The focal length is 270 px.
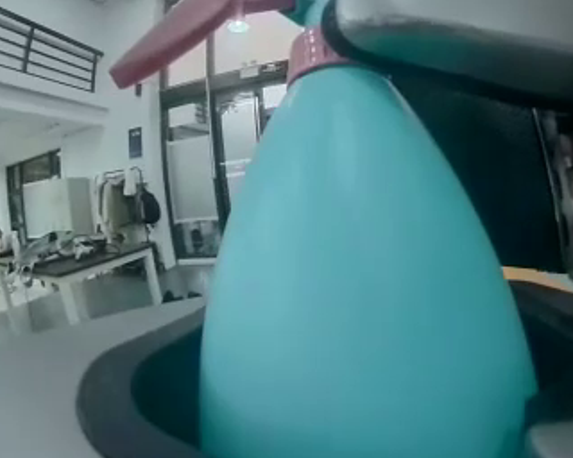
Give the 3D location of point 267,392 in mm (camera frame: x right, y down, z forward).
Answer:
(-5, 32, 53)

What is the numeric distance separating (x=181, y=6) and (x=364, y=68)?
107 millimetres

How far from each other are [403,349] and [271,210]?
0.128 feet

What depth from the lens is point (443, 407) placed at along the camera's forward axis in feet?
0.137

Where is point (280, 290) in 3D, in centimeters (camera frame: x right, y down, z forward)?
(-0.1, 1.2, 5.6)

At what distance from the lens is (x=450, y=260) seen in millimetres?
49

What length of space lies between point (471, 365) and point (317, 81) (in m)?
0.079

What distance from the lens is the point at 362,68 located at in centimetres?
6.7

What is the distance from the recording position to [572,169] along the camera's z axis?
2.32 inches

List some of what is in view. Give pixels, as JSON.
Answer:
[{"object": "bottle", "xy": [369, 299]}]

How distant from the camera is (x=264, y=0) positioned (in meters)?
0.112

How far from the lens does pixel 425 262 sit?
49mm

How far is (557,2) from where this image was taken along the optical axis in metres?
0.024

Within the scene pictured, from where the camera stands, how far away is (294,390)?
0.051 meters

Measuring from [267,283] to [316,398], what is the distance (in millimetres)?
24
